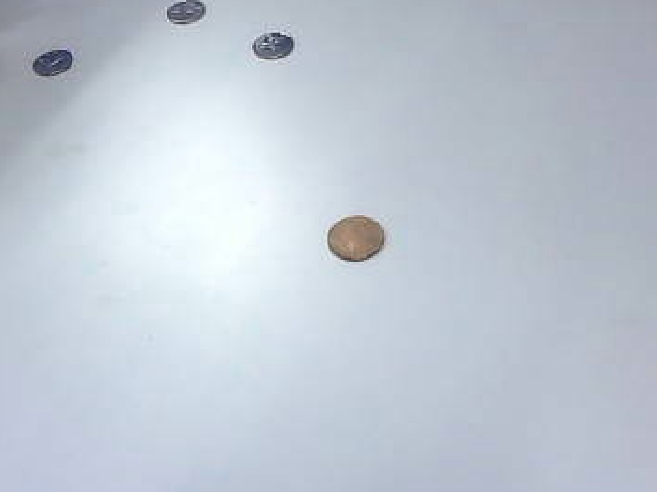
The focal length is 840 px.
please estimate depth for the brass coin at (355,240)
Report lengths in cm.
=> about 29.7 centimeters
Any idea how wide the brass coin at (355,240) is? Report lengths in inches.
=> about 0.8 inches
